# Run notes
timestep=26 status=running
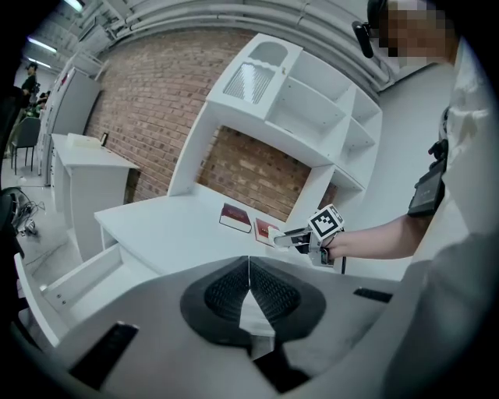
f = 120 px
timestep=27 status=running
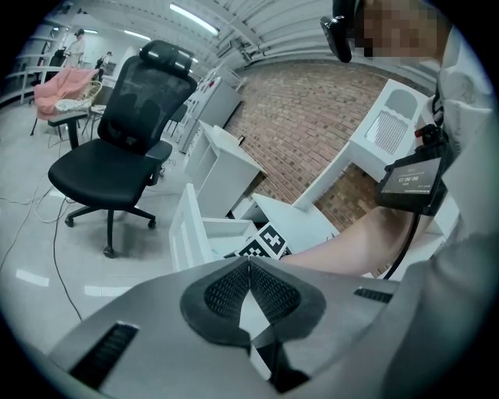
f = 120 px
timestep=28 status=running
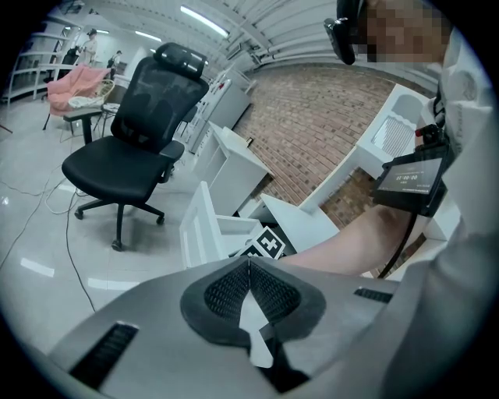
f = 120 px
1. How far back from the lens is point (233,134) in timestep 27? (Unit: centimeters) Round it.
186 cm.
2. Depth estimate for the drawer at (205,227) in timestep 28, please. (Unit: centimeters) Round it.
22 cm.
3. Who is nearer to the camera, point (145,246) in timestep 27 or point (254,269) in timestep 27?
Point (254,269) in timestep 27.
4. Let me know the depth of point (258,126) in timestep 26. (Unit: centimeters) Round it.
53 cm.
